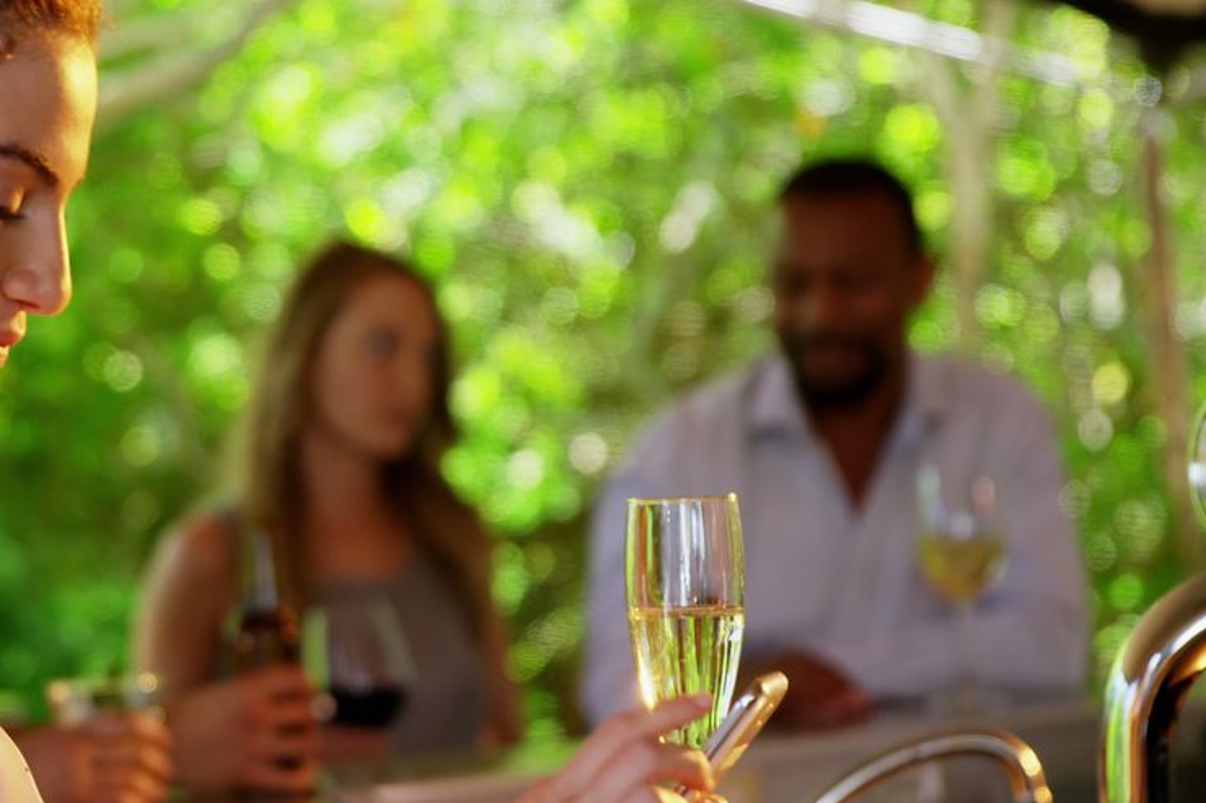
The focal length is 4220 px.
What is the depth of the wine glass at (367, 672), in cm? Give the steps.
Edges: (373, 598), (373, 731)
True span ≈ 10.0 cm
Apparent span = 731 − 598 = 133 px
Distance from the camera = focal length × true span / apparent span = 4220 × 10.0 / 133 = 317.3 cm
